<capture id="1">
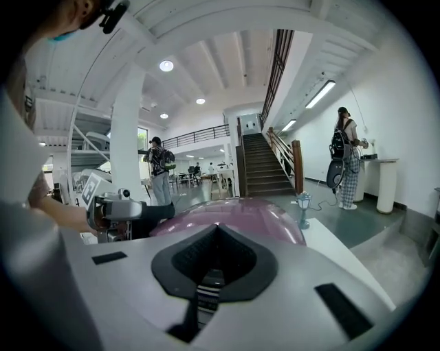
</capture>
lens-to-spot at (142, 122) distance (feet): 19.4
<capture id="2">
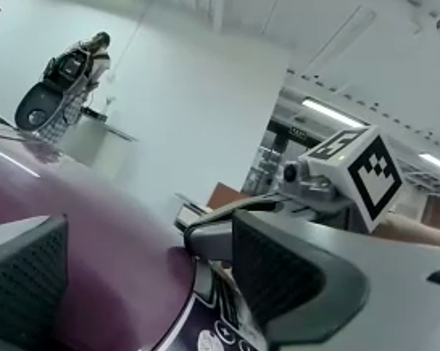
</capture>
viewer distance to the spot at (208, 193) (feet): 9.1
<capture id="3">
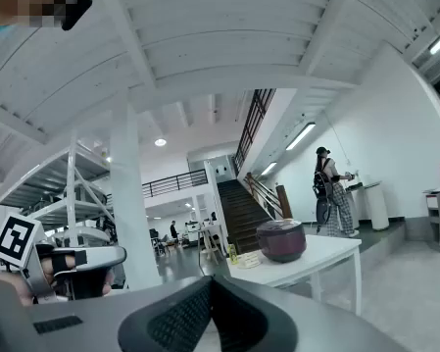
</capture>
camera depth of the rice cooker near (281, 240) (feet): 2.3
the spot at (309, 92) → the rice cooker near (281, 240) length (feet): 9.4
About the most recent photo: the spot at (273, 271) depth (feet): 2.1
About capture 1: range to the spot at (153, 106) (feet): 17.9
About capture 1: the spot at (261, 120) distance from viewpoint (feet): 18.2
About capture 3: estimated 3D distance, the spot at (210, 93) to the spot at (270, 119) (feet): 5.5
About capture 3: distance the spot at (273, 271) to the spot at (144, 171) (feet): 27.6
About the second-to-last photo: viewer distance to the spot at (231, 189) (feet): 9.0
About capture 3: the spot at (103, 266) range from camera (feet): 0.5
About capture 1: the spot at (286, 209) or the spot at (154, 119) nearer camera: spot at (286, 209)
